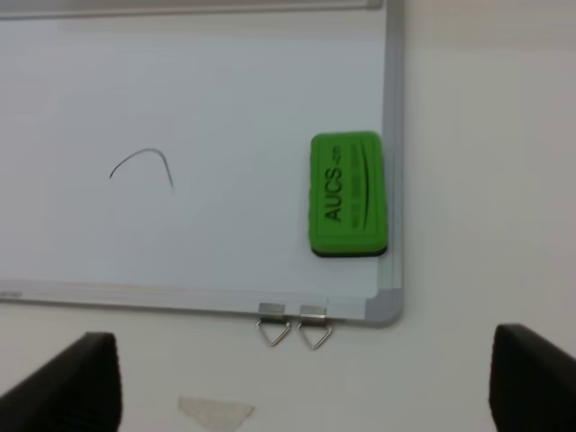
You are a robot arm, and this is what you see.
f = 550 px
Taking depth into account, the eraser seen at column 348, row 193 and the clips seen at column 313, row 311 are 99 mm apart.
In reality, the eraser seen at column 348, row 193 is 59 mm wide.
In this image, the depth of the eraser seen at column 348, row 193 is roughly 433 mm.
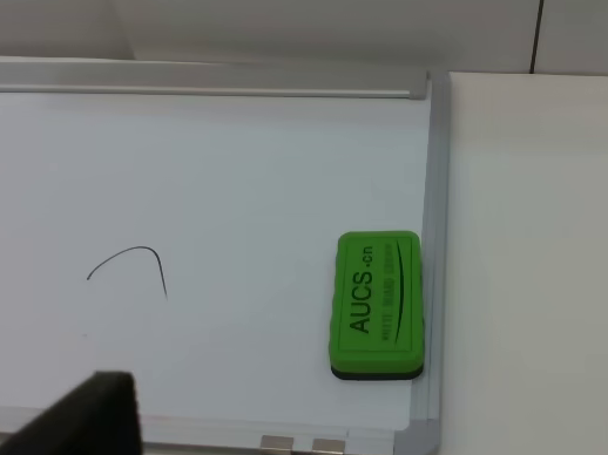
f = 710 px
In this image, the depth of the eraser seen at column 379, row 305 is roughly 466 mm.
